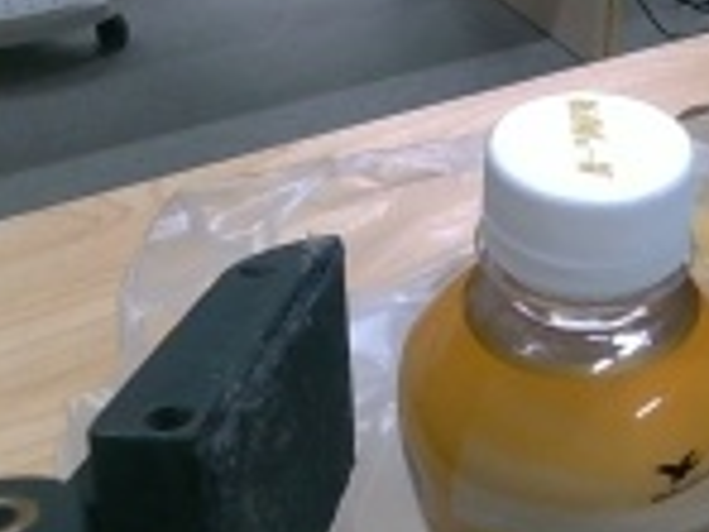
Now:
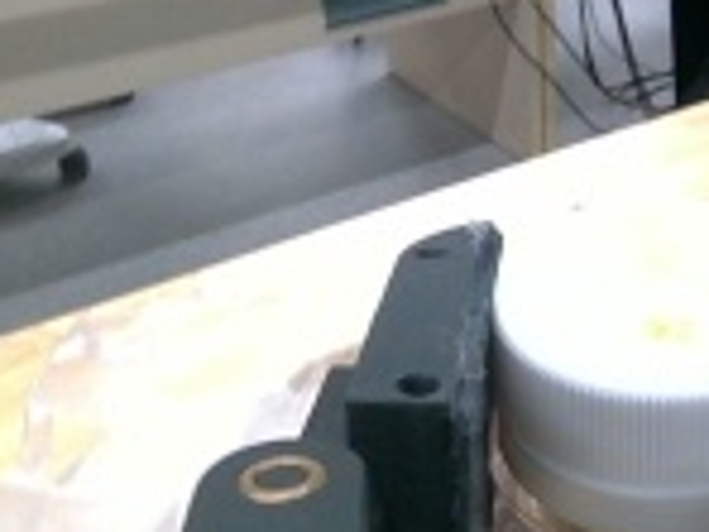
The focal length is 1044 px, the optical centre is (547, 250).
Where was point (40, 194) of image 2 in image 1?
[76, 60]
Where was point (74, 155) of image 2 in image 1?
[112, 21]
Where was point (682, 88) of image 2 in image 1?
out of view
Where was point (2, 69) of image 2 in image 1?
out of view
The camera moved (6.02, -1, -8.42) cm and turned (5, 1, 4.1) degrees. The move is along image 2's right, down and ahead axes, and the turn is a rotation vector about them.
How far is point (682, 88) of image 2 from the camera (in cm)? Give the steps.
Same point in image 1: out of view, so can't triangulate
Estimated depth ~ 170.7 cm
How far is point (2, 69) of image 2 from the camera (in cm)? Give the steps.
Same point in image 1: out of view, so can't triangulate
Estimated depth ~ 133.4 cm
